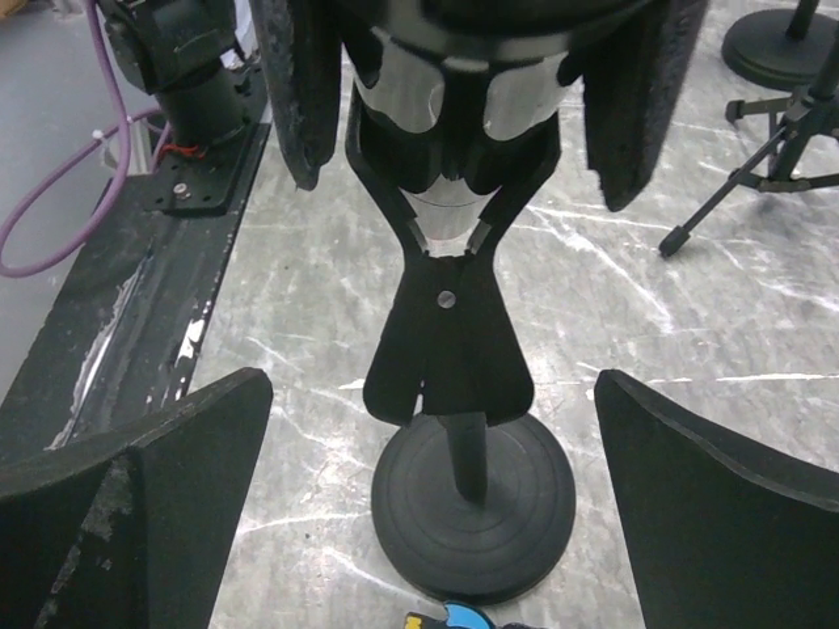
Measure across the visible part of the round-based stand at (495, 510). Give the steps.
Real span ≈ 10.7 cm
Edge pixels: (373, 512), (574, 509)
Span in the image = sqrt((574 - 373)^2 + (512 - 509)^2) = 201 px
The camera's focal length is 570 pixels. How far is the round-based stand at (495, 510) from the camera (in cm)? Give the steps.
Distance = focal length * real span / span in the image = 570 * 10.7 / 201 = 30.3 cm
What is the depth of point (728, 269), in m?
0.39
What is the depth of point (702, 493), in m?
0.09
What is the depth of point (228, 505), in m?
0.12
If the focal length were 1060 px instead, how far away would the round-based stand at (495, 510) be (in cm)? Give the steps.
Distance = focal length * real span / span in the image = 1060 * 10.7 / 201 = 56.4 cm
